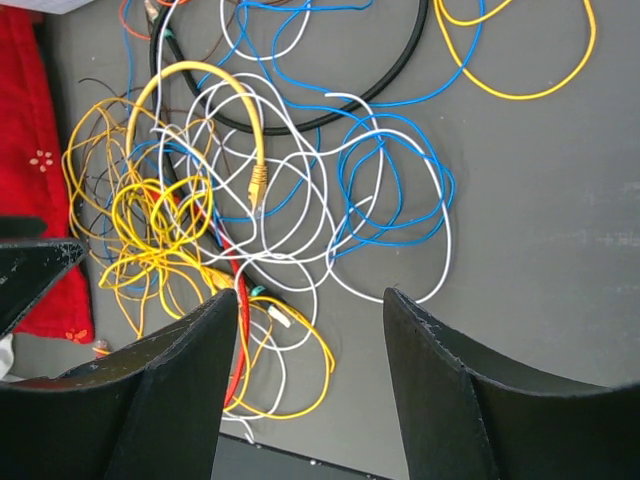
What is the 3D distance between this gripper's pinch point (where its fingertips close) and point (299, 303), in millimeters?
169

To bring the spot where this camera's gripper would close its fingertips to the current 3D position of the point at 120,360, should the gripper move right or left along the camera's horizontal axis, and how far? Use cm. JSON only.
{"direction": "left", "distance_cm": 3.7}

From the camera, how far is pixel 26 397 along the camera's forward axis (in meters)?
0.041

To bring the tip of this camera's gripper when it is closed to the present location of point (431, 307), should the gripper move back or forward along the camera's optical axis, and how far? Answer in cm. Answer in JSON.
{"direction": "forward", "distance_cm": 12.1}

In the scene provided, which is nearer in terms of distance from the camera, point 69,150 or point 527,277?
point 527,277

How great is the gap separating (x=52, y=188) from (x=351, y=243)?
34.3 cm

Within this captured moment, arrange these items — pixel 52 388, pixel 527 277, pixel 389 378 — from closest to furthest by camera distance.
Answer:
1. pixel 52 388
2. pixel 527 277
3. pixel 389 378

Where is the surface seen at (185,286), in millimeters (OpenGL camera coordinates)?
(-127, -41, -369)

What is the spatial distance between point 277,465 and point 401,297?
0.268 metres

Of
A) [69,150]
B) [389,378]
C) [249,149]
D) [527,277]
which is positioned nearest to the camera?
[527,277]

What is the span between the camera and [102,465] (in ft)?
0.192

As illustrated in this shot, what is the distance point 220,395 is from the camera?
12.0cm

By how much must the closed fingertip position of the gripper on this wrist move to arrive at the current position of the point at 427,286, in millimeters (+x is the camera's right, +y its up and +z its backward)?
(78, -10, -122)

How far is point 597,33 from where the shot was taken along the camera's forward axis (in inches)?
8.78

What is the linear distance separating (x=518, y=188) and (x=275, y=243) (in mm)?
183

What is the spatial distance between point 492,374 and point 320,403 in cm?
26.2

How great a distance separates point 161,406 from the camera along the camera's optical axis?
7.4 centimetres

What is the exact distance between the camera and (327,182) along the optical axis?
0.987 ft

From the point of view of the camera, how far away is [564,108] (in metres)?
0.231

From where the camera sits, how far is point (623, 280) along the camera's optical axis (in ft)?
0.725

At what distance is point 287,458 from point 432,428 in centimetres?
27.9

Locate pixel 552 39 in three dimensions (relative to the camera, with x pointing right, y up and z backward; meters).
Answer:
(0.140, 0.123, -0.233)

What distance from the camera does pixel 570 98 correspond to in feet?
0.753

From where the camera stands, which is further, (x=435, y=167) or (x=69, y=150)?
(x=69, y=150)

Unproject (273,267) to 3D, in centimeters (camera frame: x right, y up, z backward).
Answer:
(-3.8, -2.0, -32.5)

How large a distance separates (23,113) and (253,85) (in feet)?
0.897

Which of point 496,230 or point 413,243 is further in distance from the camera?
point 413,243
